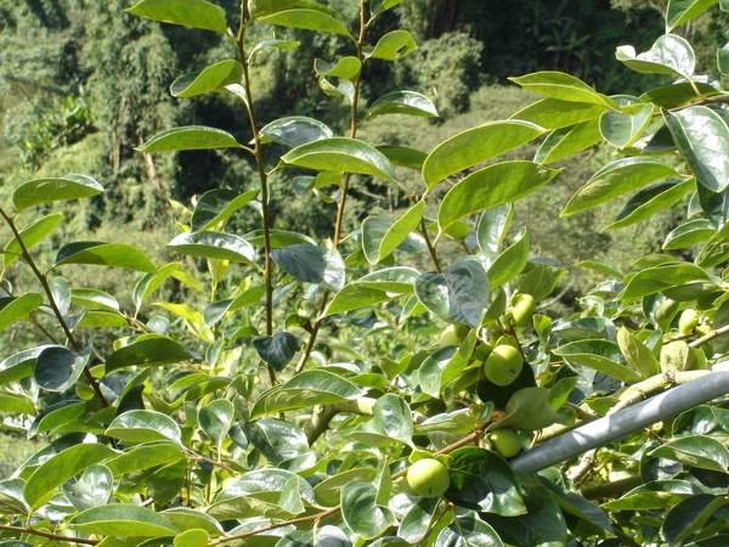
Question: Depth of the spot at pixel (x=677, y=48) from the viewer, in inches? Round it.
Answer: That's 47in.

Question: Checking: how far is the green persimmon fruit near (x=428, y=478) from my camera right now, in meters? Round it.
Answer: 0.95m.

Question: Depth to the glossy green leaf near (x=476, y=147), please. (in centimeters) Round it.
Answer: 96cm, roughly.

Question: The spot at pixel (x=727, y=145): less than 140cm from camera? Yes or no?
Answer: Yes.

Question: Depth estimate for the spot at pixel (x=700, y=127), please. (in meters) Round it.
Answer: About 0.98m.

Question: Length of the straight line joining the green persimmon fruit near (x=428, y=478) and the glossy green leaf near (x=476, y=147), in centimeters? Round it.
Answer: Straight line: 32cm.

